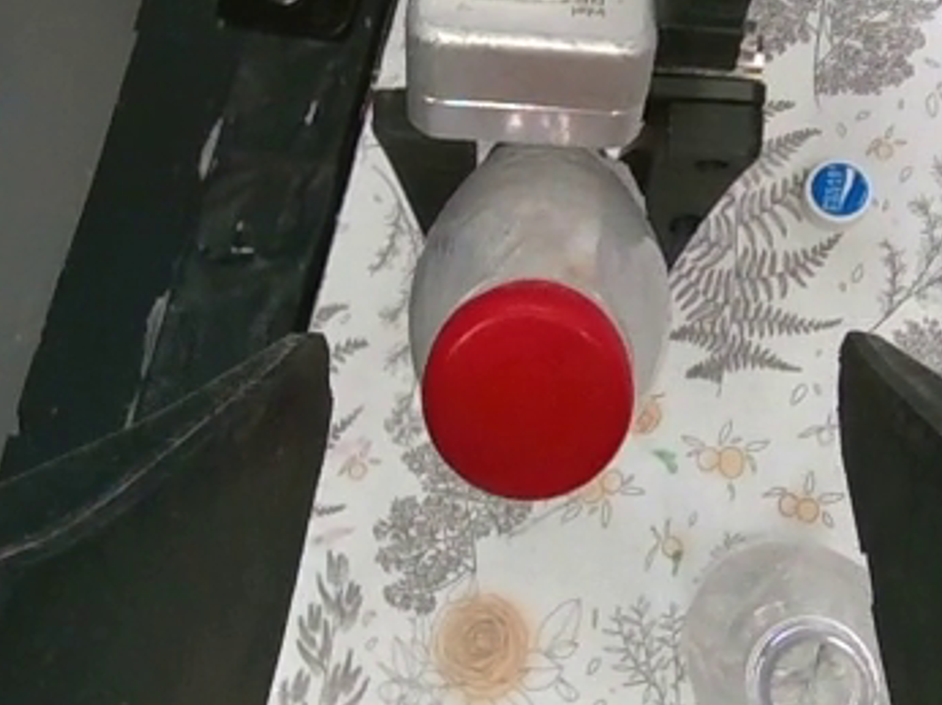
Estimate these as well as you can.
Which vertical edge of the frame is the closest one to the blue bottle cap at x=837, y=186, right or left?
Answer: right
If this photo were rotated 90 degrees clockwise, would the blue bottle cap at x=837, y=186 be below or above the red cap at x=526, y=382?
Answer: below
